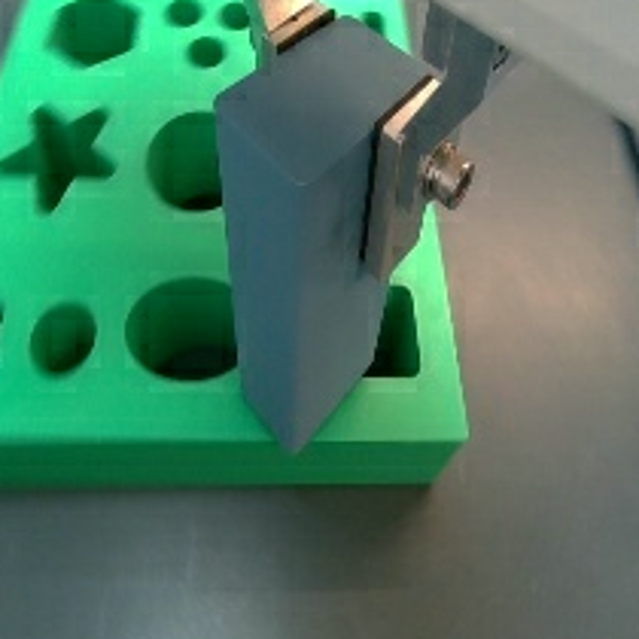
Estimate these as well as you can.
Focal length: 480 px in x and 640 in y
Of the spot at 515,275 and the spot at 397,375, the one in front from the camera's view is the spot at 397,375.
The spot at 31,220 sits 21.6 cm from the camera.
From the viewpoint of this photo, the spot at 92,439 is 18.1 cm away.
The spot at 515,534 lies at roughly 23.2 cm from the camera.
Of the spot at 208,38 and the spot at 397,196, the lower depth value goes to the spot at 397,196.
